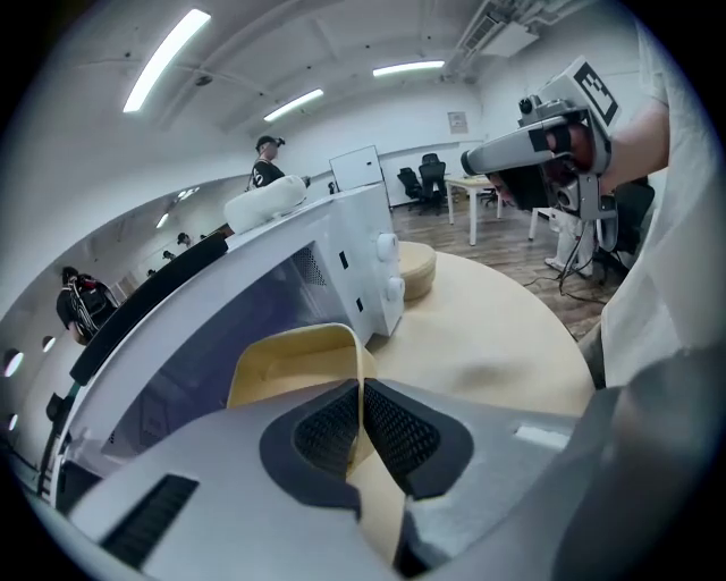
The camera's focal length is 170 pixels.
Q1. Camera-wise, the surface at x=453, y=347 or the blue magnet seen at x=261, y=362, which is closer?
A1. no blue magnet visible

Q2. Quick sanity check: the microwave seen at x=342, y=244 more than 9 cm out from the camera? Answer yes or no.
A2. yes

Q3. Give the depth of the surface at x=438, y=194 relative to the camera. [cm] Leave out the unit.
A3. 332.8

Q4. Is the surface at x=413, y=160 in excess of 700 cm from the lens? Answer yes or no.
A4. no

